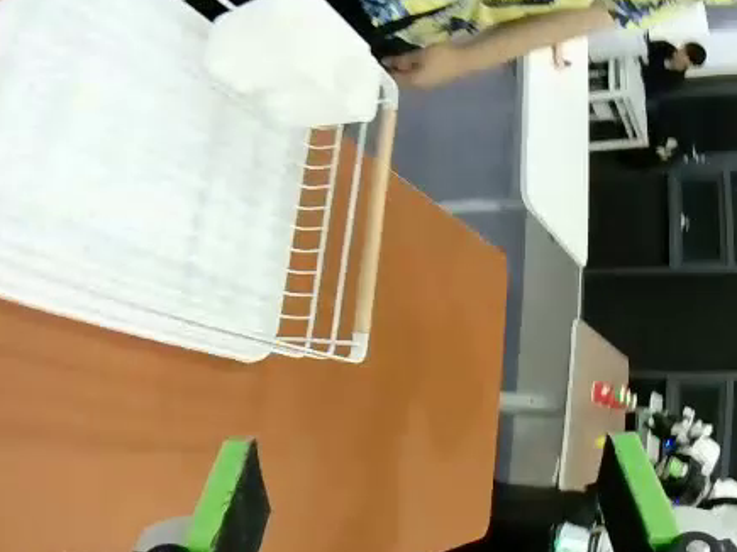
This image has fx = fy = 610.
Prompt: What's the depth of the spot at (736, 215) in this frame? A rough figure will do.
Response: 453 cm.

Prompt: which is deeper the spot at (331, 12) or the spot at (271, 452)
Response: The spot at (271, 452).

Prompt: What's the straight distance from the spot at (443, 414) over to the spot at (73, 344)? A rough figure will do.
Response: 69 cm.

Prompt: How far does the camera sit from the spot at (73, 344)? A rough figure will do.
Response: 46 cm.

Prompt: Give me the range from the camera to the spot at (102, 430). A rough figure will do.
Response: 48 cm.

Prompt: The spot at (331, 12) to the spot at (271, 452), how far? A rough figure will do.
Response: 46 cm.

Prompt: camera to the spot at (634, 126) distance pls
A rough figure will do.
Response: 423 cm.

